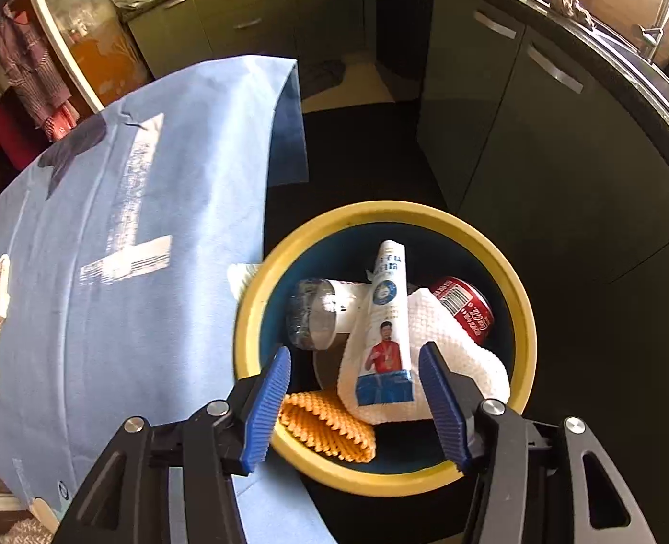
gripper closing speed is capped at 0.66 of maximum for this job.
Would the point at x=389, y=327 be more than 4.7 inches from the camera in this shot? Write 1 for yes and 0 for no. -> 1
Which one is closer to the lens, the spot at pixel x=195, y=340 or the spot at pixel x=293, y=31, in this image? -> It's the spot at pixel x=195, y=340.
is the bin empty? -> no, there are several things in it.
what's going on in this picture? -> a gripper is held over a round yellow-rimmed container with assorted items in it, next to a blue-covered surface in what looks like a kitchen.
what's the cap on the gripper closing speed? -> 0.66 of maximum
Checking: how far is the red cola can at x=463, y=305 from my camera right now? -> About 8.8 inches.
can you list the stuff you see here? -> a yellow-rimmed bin, a red can, a clear plastic container, a white tube-like packet, a white textured cloth or towel, an orange ridged item, a blue cover, dark cabinets and a sink.
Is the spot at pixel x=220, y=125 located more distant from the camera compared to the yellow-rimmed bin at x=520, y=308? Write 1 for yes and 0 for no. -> 1
